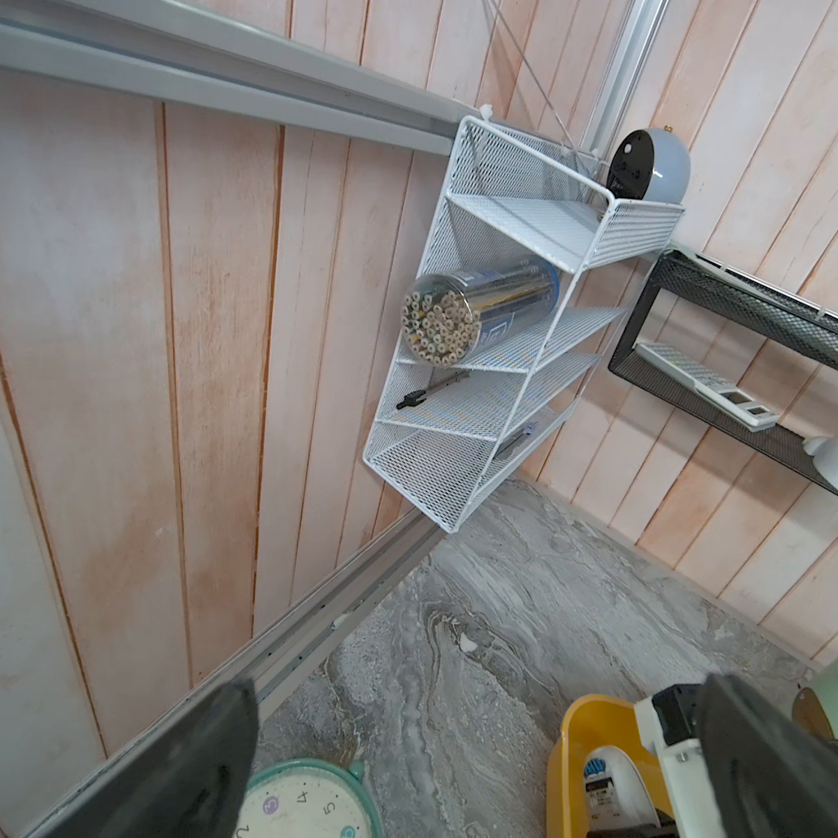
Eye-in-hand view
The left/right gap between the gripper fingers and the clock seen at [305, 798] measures 4.9in to the left.
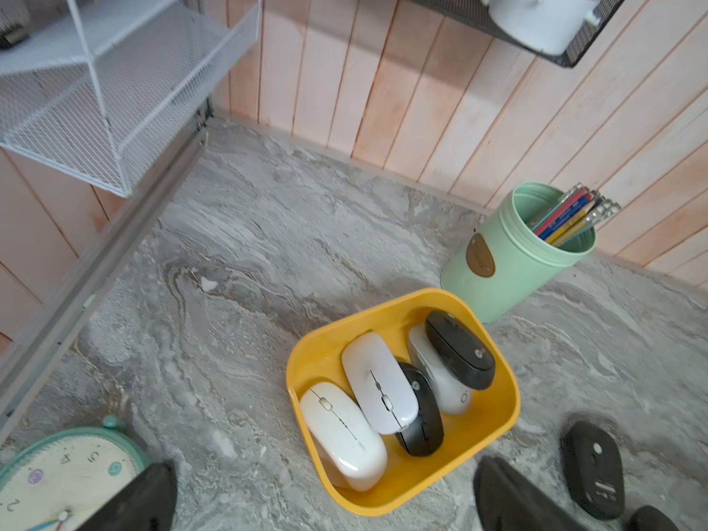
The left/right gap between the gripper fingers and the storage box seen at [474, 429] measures 6.3in to the right.
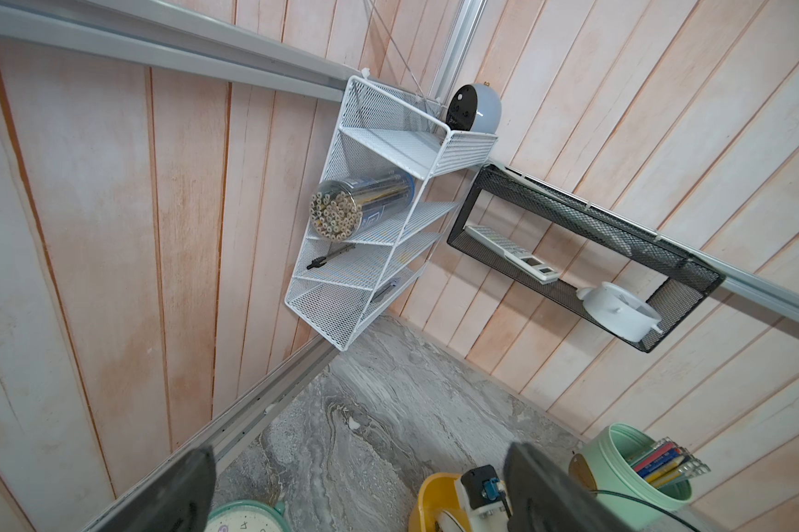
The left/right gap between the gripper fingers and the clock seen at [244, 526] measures 4.9in to the left.
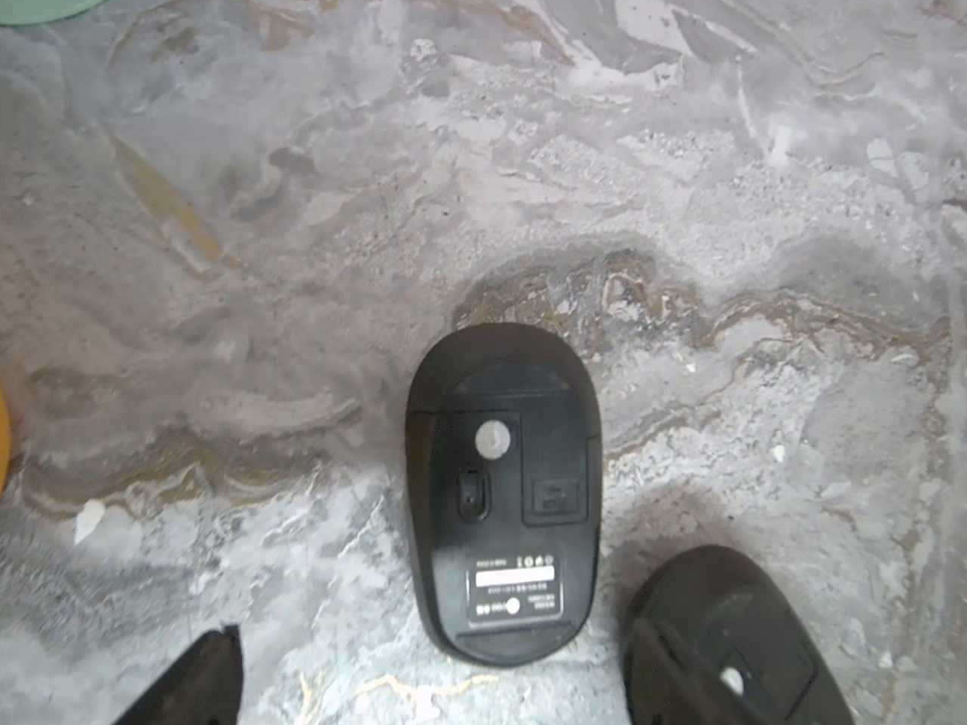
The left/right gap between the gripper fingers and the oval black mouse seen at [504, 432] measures 0.8in to the right.
